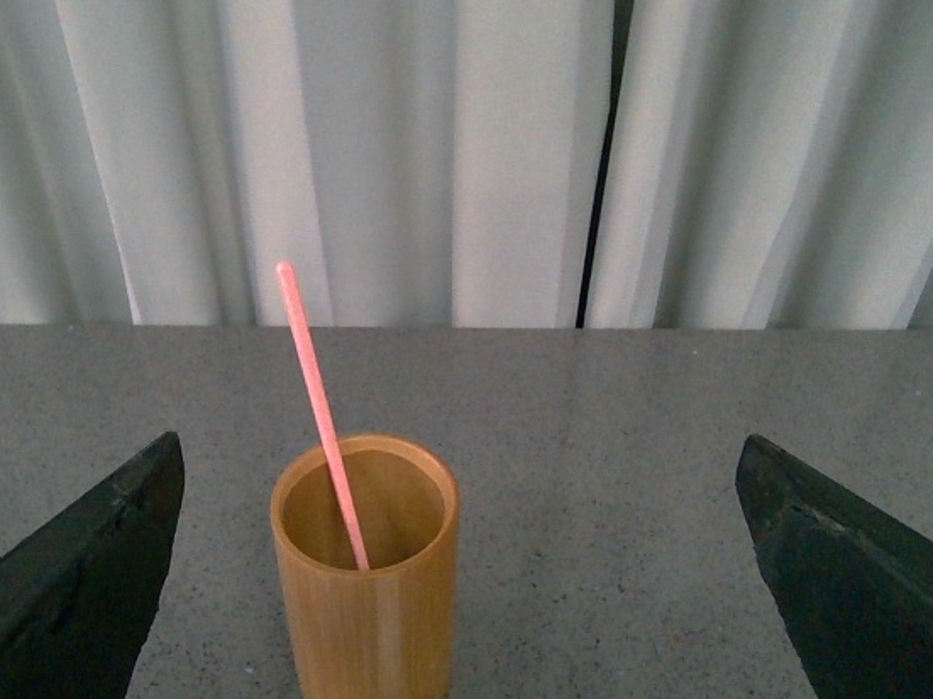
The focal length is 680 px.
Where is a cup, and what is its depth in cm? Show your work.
Pixel: (369, 632)
Edges: (280, 566), (454, 566)
Size in the image = 454 − 280 = 174 px
True size ≈ 7.2 cm
Depth = focal length × true size / size in the image = 680 × 7.2 / 174 = 28.1 cm
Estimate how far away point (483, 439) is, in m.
0.514
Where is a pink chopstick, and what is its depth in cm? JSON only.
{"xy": [287, 280], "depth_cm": 30.5}
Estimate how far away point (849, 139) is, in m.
0.600
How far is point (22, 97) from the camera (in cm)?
60.7
